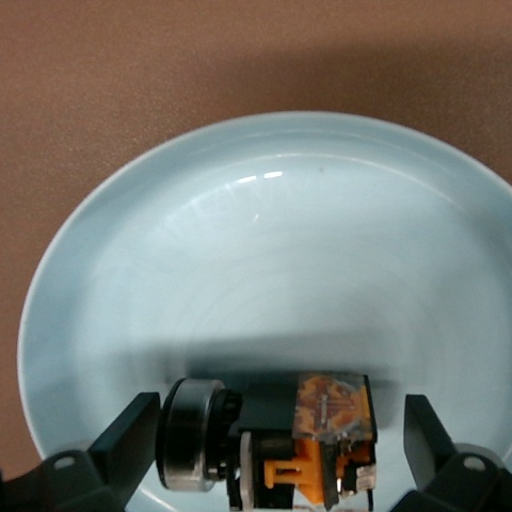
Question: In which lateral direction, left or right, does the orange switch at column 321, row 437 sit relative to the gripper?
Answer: Right, judging by the image.

